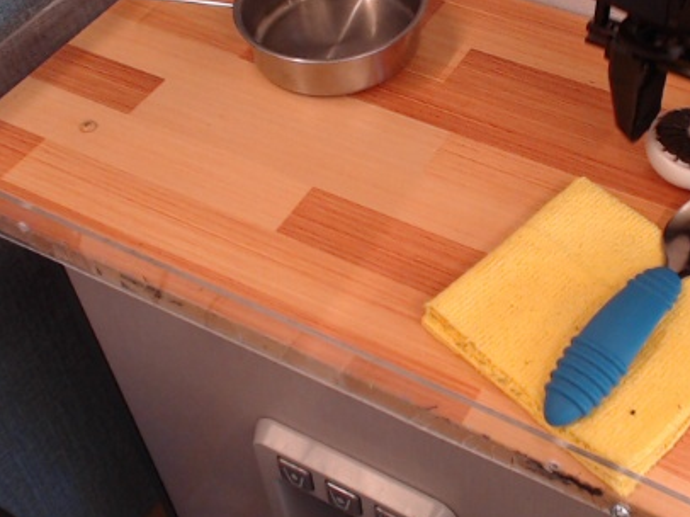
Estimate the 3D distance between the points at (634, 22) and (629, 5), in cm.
1.2
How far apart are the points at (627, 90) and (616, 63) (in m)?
0.01
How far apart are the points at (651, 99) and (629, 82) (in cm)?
2.9
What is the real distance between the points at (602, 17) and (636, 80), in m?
0.03
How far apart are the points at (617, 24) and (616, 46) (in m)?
0.02
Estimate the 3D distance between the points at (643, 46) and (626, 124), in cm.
4.0
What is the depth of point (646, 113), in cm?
45.7
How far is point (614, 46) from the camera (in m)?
0.42
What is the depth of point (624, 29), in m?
0.43
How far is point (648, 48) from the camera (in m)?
0.42
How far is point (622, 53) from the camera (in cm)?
42.3
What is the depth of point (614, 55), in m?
0.43
